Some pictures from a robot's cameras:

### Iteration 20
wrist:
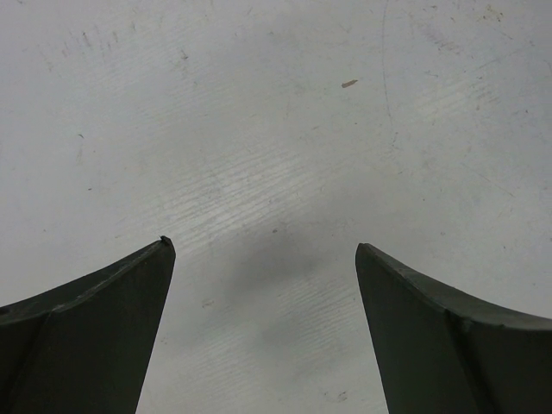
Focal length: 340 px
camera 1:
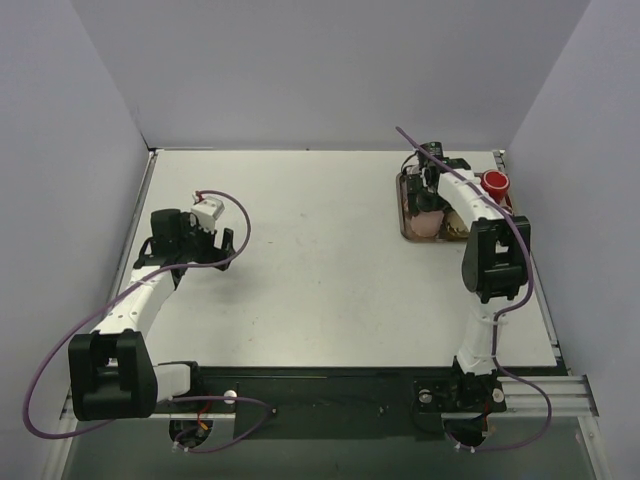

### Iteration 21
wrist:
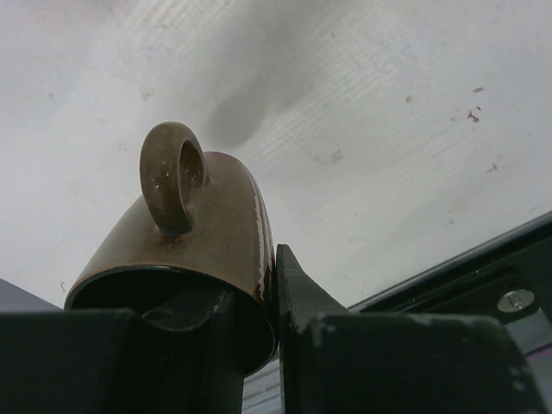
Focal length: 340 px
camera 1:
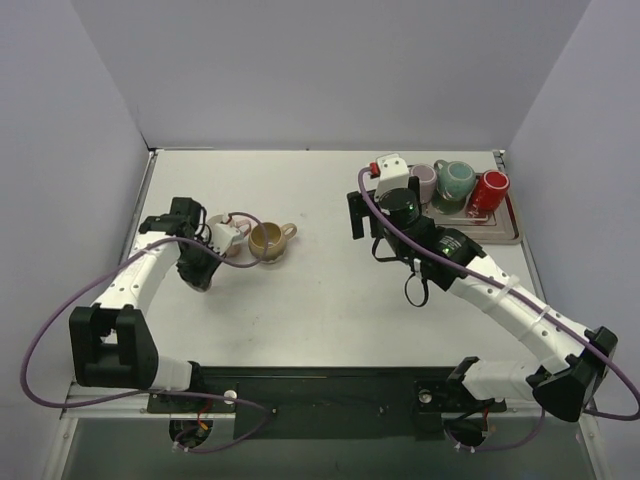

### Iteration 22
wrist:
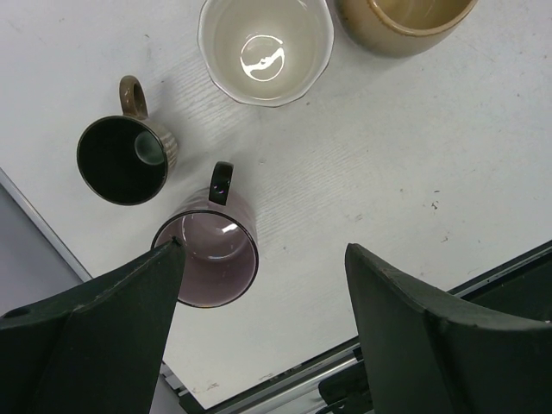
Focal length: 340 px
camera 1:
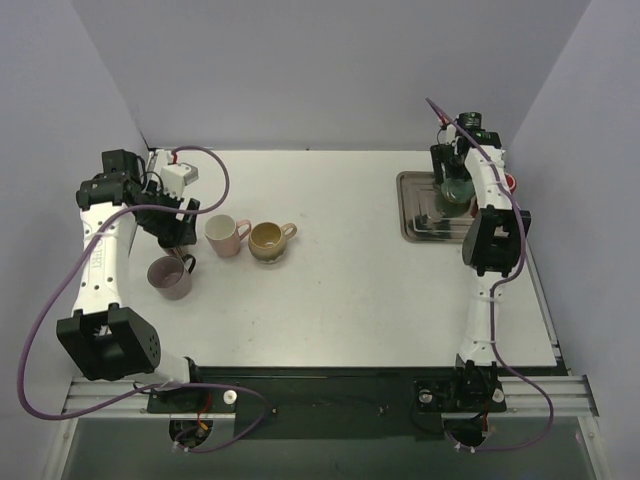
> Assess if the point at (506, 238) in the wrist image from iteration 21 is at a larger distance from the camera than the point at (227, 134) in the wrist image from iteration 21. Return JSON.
{"result": true}
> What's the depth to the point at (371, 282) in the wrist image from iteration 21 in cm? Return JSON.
{"result_cm": 29.1}
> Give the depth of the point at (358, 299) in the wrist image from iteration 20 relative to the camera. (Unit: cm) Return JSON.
{"result_cm": 24.8}
